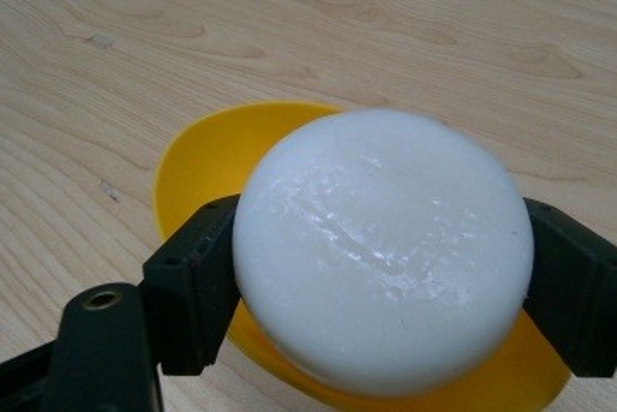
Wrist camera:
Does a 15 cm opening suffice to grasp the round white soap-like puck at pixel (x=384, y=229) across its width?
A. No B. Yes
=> B. Yes
